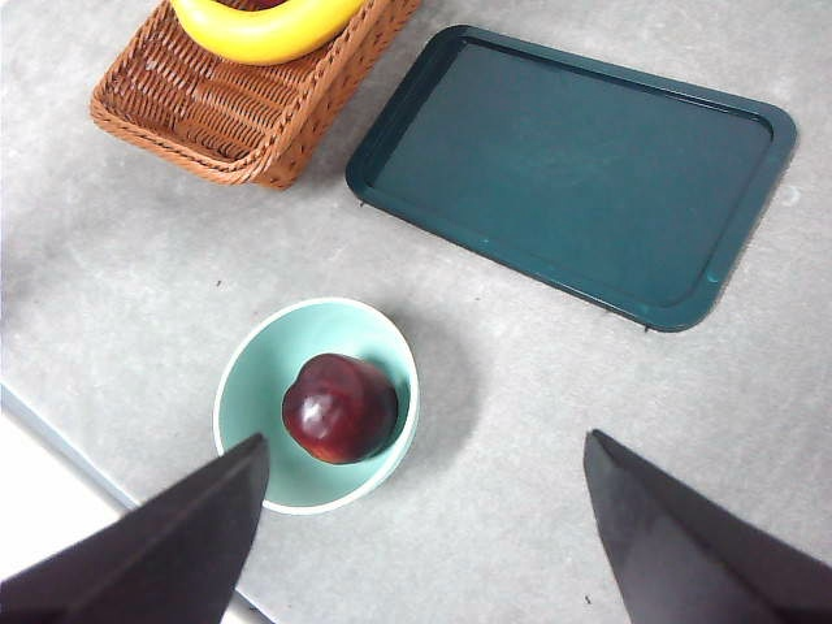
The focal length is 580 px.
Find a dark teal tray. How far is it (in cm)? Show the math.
Pixel: (573, 169)
Edge pixels: (401, 82), (751, 234)
Apparent size = sqrt((751 - 401)^2 + (234 - 82)^2) = 382 px
Actual size ≈ 26.9 cm
Depth = focal length * actual size / apparent size = 580 * 26.9 / 382 = 40.8 cm
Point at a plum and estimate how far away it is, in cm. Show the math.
Pixel: (339, 407)
Edge pixels: (312, 456), (372, 363)
Apparent size = sqrt((372 - 312)^2 + (456 - 363)^2) = 111 px
Actual size ≈ 6.2 cm
Depth = focal length * actual size / apparent size = 580 * 6.2 / 111 = 32.4 cm
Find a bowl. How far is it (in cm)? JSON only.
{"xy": [247, 389], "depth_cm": 34.3}
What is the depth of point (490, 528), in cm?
32.5
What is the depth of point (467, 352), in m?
0.366
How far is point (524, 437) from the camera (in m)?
0.338
